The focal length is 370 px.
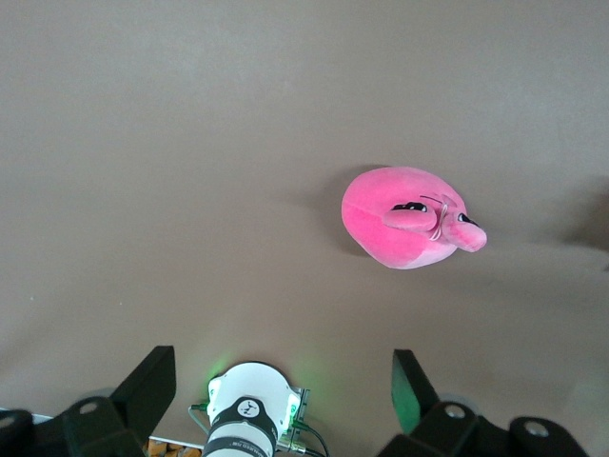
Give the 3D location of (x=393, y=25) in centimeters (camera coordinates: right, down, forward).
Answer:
(12.5, -30.0, 53.0)

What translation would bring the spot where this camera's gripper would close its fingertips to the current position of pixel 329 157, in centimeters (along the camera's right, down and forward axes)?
(4.6, -18.2, 42.6)

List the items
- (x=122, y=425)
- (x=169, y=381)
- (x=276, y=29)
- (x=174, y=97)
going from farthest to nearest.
(x=174, y=97) > (x=276, y=29) > (x=169, y=381) > (x=122, y=425)

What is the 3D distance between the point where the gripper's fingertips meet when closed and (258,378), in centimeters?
57.6

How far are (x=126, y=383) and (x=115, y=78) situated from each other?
1.944 ft

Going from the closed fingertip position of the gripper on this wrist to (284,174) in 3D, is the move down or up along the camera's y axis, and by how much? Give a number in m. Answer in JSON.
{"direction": "up", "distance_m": 0.157}

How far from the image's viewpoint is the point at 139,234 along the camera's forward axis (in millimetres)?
651

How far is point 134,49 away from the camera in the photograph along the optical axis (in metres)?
0.56

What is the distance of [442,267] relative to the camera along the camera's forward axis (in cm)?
63.1

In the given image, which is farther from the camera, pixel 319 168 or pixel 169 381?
pixel 319 168

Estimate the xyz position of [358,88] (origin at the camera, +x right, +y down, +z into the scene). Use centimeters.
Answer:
(7.7, -21.9, 55.8)

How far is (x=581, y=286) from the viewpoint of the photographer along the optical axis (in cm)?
62.5

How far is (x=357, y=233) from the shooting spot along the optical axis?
1.756 feet

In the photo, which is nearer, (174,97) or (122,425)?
(122,425)

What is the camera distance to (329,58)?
0.55 meters

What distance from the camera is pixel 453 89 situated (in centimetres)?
54.9

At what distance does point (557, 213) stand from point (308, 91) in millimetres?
444

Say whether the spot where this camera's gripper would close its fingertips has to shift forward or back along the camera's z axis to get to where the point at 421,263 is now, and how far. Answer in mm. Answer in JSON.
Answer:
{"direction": "forward", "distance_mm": 345}

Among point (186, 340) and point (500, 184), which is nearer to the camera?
point (500, 184)

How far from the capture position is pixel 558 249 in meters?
0.61

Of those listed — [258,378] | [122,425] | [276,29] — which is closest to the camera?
[122,425]

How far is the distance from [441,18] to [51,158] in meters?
0.66

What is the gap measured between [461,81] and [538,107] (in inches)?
4.79

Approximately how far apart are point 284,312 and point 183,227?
0.24 m

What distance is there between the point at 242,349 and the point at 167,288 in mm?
181

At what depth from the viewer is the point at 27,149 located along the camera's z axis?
0.62 meters

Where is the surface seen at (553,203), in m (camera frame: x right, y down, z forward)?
(0.395, -0.047, 0.588)
